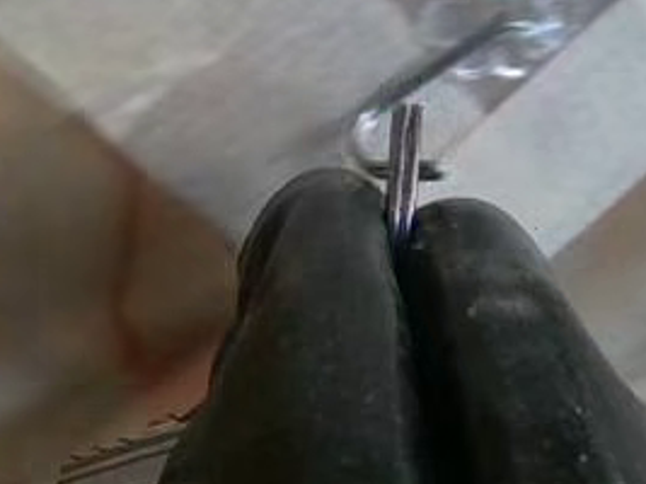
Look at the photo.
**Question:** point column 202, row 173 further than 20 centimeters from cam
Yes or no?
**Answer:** No.

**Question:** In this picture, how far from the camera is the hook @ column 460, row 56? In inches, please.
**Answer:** About 4.7 inches.

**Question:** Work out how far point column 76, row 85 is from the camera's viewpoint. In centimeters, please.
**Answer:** About 10.3 centimeters.

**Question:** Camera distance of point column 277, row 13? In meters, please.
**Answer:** About 0.106 meters.

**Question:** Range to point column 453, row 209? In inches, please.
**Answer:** About 3.9 inches.

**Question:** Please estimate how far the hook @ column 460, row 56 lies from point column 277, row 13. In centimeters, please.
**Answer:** About 2.5 centimeters.

